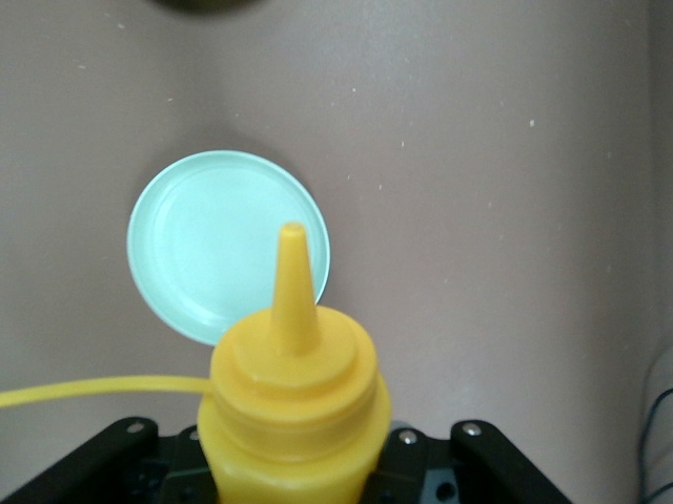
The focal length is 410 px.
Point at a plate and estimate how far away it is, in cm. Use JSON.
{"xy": [208, 217], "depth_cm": 41.1}
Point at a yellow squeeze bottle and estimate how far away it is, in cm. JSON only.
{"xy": [296, 412], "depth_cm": 9.8}
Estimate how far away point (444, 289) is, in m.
0.433
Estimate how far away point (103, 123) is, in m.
0.397
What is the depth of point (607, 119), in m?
0.390
